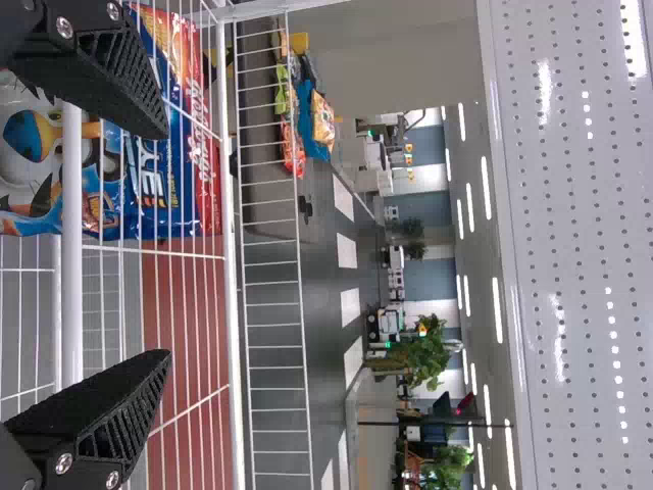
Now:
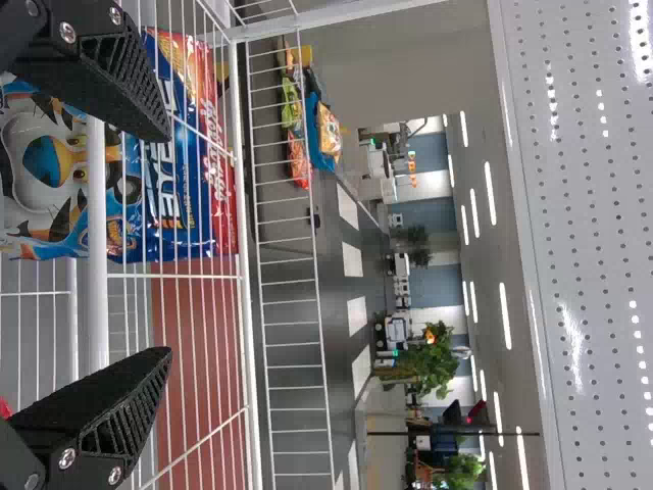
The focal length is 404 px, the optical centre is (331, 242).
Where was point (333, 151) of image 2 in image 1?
[326, 140]
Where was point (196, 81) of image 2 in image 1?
[181, 60]
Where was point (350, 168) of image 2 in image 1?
[347, 160]
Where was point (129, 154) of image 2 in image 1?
[112, 131]
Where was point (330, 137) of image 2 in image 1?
[323, 125]
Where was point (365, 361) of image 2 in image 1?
[357, 353]
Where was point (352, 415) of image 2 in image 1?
[343, 406]
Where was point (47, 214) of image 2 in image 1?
[28, 189]
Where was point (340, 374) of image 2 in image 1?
[332, 364]
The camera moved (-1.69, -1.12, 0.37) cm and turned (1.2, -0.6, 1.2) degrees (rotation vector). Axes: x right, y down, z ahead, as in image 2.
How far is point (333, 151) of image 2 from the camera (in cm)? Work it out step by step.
Match in image 1: (326, 140)
Lens distortion: small
Without the rotation = (326, 140) rotated by (-1.2, 0.6, -1.2) degrees = (328, 149)
Parallax in x = 328 - 333 = -5 px, too small to triangulate
Estimated depth ≈ 157.7 cm
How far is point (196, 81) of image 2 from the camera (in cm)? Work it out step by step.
Match in image 1: (181, 60)
Lens distortion: small
Without the rotation = (181, 60) rotated by (-1.2, 0.6, -1.2) degrees = (183, 74)
Parallax in x = 183 - 196 = -13 px
Pixels from centre = 183 - 331 = -148 px
Depth = (focal length · move right - pixels from centre · move ahead) / parallax = (404 · (-1.69) - (-148) · 0.37) / (-13) = (-682.76 - (-54.76)) / (-13) = -628 / (-13) = 48.3 cm
